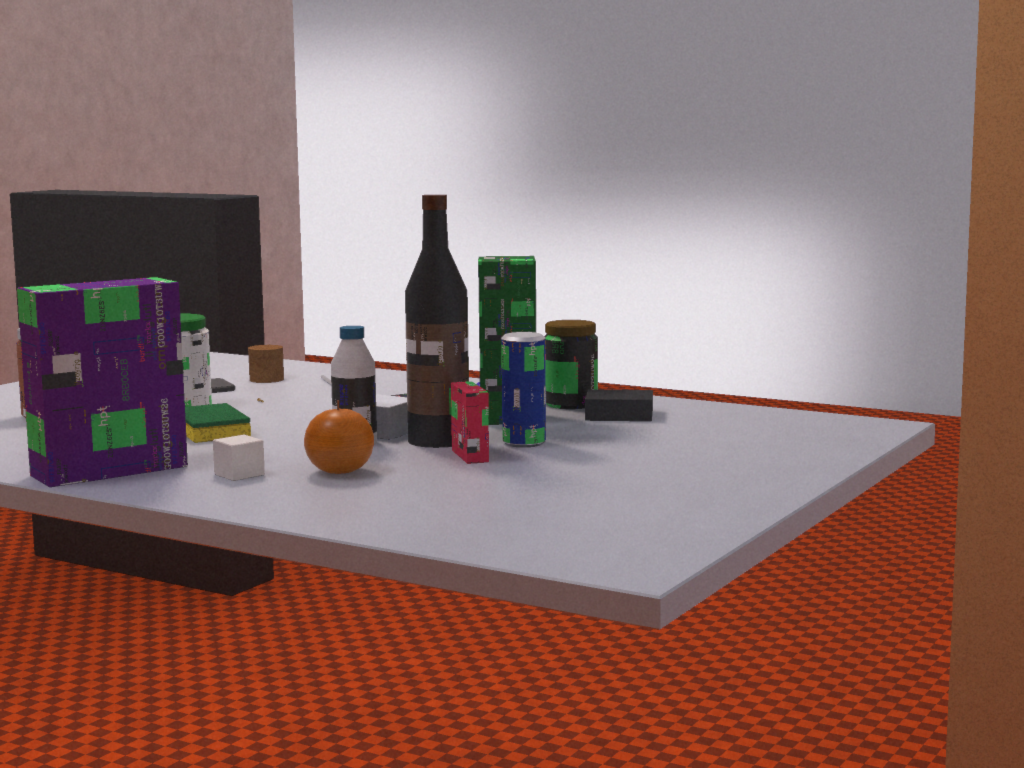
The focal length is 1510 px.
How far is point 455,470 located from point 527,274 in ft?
1.072

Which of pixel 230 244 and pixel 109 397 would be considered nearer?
pixel 109 397

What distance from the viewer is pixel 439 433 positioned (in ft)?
5.980

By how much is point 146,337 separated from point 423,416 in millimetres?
342

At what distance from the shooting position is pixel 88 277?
404.2 centimetres

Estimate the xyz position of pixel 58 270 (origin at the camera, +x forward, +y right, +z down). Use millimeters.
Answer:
(4098, -1228, -307)

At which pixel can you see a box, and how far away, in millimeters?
[618, 405], 1965 millimeters

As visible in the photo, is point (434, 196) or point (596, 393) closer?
point (434, 196)

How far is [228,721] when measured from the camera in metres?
3.148

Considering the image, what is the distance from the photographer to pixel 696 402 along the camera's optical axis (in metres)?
2.088

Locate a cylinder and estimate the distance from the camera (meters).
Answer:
(266, 363), 2.266 meters

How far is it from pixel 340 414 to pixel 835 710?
6.059 ft

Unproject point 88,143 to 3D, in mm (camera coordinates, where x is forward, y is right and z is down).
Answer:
(5652, -1582, -898)

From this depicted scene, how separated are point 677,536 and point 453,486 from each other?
29.9cm

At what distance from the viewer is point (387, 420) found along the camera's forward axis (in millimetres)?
1867

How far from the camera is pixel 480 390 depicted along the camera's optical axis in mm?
1739

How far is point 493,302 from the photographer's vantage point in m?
1.925

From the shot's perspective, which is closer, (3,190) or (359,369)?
(359,369)

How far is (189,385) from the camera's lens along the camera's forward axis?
2.027 m
